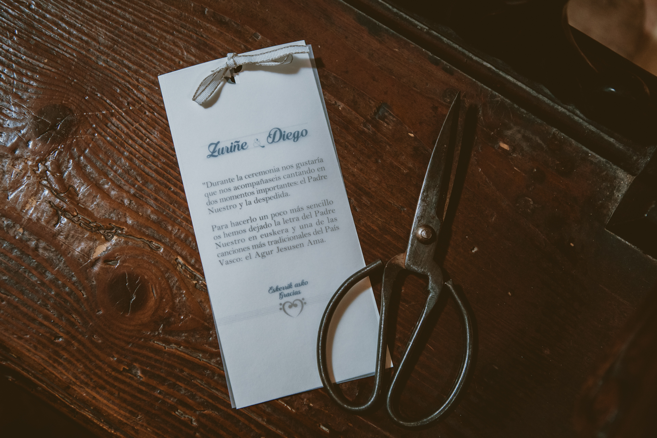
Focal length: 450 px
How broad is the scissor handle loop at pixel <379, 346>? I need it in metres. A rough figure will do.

0.04

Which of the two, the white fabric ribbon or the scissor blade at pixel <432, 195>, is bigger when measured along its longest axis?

scissor blade

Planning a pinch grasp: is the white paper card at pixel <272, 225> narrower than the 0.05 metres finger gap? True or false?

false

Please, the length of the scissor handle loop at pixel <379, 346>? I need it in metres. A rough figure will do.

0.08

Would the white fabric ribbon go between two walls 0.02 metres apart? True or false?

true

